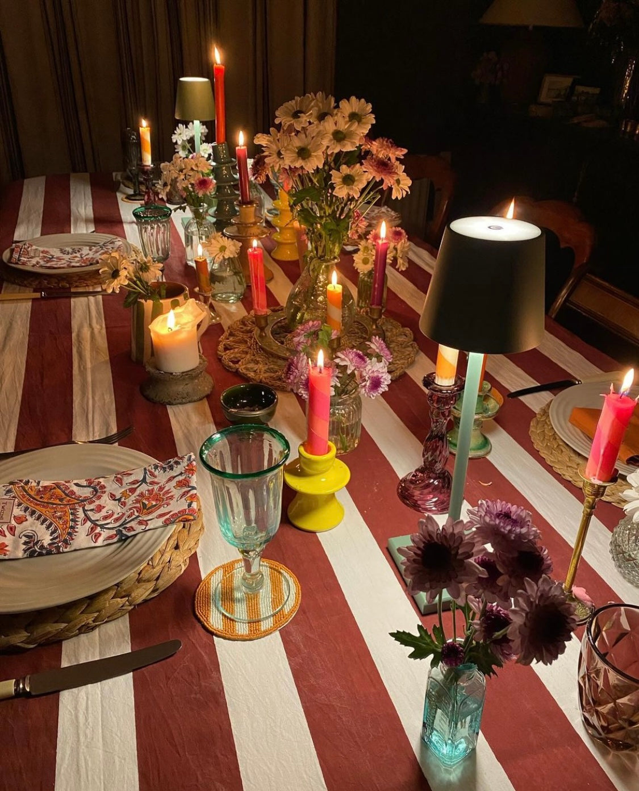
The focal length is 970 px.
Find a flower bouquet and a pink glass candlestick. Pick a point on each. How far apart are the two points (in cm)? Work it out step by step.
Flower bouquet: at (485, 611), depth: about 75.6 cm
Pink glass candlestick: at (433, 454), depth: about 110.1 cm
Offset in the image plane: about 10.2 cm
Depth offset = 110.1 - 75.6 = 34.5 cm
Straight-line distance = sqrt(offset in the image plane^2 + depth offset^2) = sqrt(10.2^2 + 34.5^2) = 36.0 cm
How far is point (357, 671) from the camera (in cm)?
90.5
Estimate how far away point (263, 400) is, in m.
1.210
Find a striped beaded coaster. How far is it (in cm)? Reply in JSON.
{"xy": [249, 604], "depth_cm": 96.5}
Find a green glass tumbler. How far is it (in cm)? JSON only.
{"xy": [247, 511], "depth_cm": 91.9}
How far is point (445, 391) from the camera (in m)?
1.044
